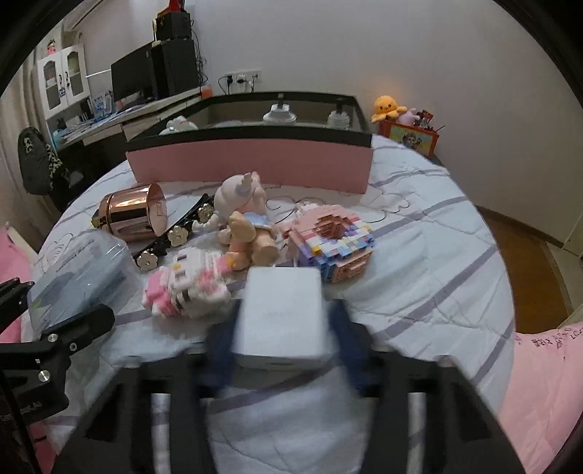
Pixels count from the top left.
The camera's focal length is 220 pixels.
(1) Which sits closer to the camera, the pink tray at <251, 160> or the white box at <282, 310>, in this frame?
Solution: the white box
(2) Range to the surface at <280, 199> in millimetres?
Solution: 184 mm
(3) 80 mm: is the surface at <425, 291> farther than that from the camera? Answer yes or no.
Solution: yes
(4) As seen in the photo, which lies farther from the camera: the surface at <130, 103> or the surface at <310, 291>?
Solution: the surface at <130, 103>
